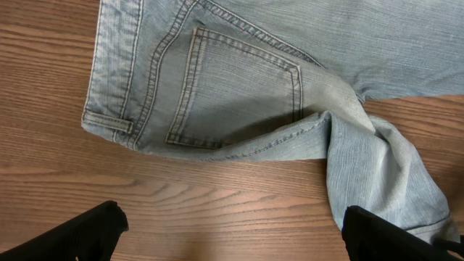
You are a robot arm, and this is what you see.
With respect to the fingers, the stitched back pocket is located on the right.
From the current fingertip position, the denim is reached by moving 0 centimeters right, 1 centimeter up and 19 centimeters forward.
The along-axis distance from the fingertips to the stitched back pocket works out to 19 centimeters.
